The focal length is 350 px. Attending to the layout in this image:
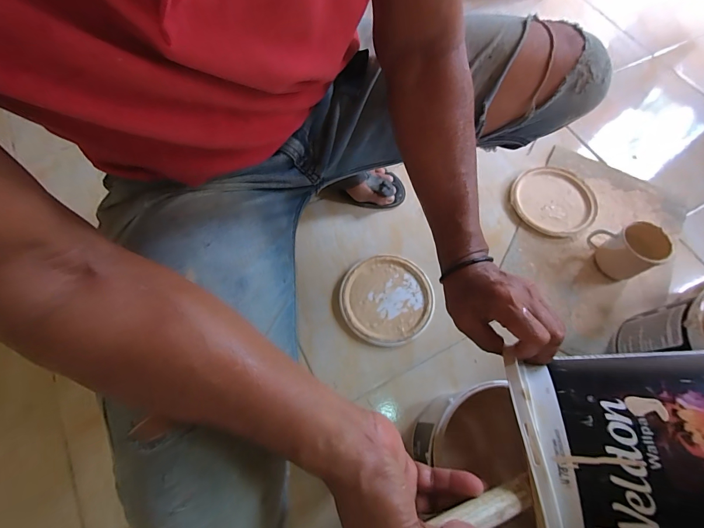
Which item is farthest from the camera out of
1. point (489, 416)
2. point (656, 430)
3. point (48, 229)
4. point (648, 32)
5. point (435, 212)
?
point (648, 32)

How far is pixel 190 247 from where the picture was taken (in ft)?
1.132

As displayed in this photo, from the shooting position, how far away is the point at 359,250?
0.723 metres

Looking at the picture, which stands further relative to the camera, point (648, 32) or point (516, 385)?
point (648, 32)

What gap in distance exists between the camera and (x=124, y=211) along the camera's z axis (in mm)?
375

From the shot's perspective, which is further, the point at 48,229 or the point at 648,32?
the point at 648,32

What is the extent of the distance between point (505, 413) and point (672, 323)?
0.303 metres

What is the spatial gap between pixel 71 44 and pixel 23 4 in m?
0.020

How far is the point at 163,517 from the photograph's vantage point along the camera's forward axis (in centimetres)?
25.4

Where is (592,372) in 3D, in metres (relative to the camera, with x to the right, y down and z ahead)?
(0.222, 0.100, 0.324)

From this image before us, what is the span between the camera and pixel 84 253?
239 millimetres

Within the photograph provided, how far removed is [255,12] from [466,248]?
288 millimetres

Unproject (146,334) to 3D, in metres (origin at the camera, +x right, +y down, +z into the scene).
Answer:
(-0.139, 0.048, 0.238)

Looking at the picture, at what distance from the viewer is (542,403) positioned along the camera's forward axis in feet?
1.014

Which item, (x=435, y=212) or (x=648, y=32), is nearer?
(x=435, y=212)

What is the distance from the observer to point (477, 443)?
18.72 inches

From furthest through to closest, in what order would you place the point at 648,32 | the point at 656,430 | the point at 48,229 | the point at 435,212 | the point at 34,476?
the point at 648,32, the point at 34,476, the point at 435,212, the point at 656,430, the point at 48,229

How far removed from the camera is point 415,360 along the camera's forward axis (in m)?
0.642

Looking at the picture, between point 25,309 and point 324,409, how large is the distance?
202 millimetres

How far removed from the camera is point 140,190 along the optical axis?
1.235ft

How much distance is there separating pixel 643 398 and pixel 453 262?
200 millimetres

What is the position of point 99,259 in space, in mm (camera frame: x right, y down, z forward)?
(-178, -3, 248)

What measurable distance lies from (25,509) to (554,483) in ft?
2.589
